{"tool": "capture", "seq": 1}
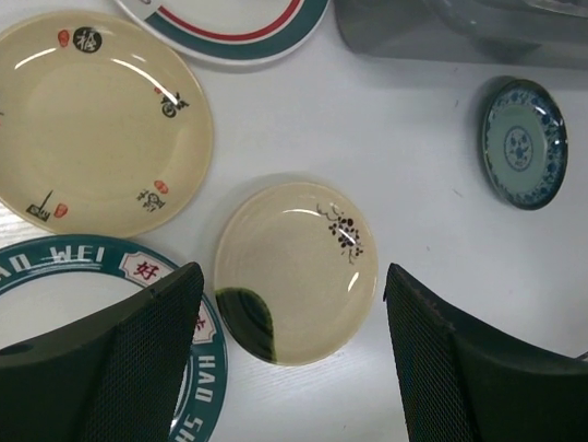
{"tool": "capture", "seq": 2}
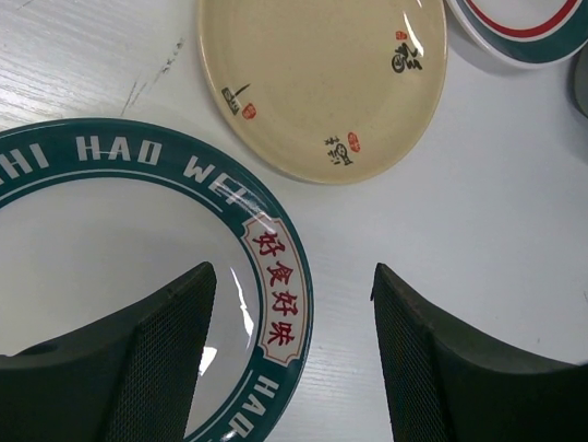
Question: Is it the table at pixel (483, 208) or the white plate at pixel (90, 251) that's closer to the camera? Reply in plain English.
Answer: Between the table at pixel (483, 208) and the white plate at pixel (90, 251), the one closer to the camera is the white plate.

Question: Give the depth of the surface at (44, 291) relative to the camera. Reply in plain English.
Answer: The surface at (44, 291) has a depth from the camera of 194 millimeters.

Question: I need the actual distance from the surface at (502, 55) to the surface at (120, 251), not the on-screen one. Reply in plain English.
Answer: A straight line from the surface at (502, 55) to the surface at (120, 251) would be 254 millimeters long.

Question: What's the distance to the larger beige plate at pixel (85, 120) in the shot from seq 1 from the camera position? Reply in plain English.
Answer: The range from the camera to the larger beige plate at pixel (85, 120) in the shot from seq 1 is 296 millimeters.

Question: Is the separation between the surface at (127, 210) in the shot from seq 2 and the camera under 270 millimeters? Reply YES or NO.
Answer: YES.

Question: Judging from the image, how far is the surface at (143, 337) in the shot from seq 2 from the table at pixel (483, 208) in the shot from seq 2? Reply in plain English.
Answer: The Euclidean distance from the surface at (143, 337) in the shot from seq 2 to the table at pixel (483, 208) in the shot from seq 2 measures 288 millimeters.

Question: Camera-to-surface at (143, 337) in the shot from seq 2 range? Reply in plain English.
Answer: The surface at (143, 337) in the shot from seq 2 lies at roughly 86 millimeters from the camera.

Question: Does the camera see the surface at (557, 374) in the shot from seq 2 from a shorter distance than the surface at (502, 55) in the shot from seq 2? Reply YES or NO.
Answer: YES.

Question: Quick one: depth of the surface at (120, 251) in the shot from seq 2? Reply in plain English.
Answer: Seen from the camera, the surface at (120, 251) in the shot from seq 2 lies at a depth of 206 millimeters.

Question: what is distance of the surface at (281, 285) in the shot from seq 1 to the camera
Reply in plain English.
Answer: The camera is separated from the surface at (281, 285) in the shot from seq 1 by 361 millimeters.

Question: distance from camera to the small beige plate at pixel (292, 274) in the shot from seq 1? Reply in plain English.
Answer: The small beige plate at pixel (292, 274) in the shot from seq 1 appears at a camera distance of 367 millimeters.

